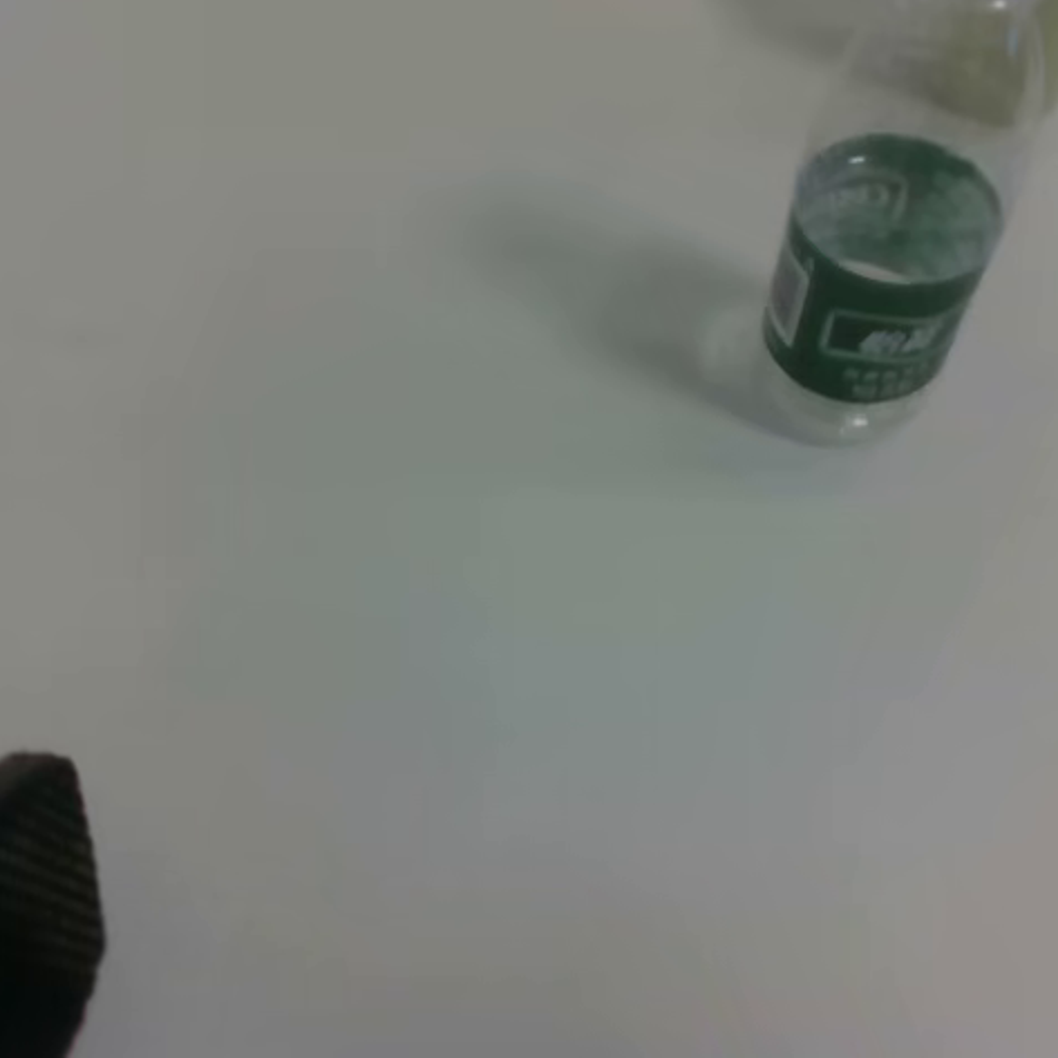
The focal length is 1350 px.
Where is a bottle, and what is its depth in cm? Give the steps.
Position in the image: (922, 135)
Endpoints: (798, 176), (999, 237)
Span in pixels = √((999 − 798)² + (237 − 176)²) = 210 px
Actual span ≈ 5.1 cm
Distance = focal length × actual span / span in pixels = 1350 × 5.1 / 210 = 32.8 cm
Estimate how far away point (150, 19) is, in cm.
50.5
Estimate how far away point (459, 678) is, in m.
0.346
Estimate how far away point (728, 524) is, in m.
0.382
